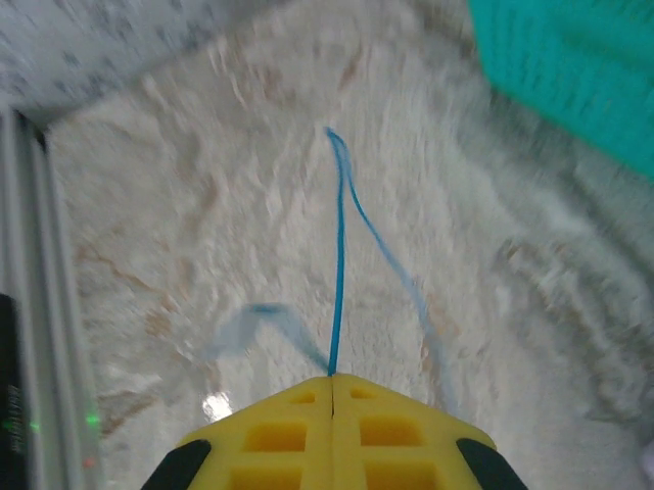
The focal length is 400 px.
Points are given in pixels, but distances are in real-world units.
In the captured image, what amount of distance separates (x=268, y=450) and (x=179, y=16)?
443 mm

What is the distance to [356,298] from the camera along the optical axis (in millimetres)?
242

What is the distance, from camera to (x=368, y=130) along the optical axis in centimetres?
29.0

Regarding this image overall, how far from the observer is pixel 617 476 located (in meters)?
0.182

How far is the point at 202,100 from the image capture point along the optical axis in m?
0.340

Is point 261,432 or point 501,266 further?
point 501,266

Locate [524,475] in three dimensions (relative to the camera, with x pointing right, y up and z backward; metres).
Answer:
(0.094, -0.110, -0.189)

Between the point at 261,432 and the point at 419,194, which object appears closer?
the point at 261,432

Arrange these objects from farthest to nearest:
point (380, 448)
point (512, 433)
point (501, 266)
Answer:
1. point (501, 266)
2. point (512, 433)
3. point (380, 448)

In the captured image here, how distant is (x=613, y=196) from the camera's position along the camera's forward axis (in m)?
0.232

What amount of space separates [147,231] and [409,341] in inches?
8.08

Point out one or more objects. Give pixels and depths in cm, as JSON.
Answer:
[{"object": "metal rail", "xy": [27, 306], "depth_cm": 29.7}]

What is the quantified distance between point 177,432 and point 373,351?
12.5 centimetres

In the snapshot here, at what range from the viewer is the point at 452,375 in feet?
0.701

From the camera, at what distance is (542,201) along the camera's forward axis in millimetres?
241

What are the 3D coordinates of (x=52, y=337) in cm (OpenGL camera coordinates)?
(-19.8, -6.6, -28.3)

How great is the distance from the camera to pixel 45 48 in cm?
37.1

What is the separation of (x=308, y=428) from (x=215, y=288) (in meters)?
0.209
